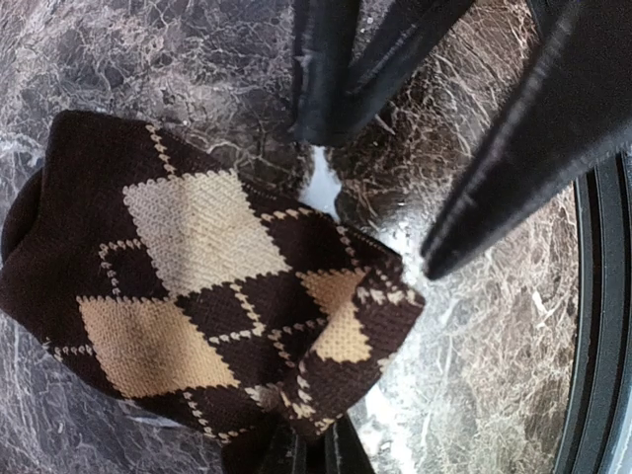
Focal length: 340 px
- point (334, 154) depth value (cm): 10.7
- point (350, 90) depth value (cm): 7.0
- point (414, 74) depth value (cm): 11.1
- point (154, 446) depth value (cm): 9.7
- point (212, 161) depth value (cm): 9.0
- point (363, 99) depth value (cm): 7.3
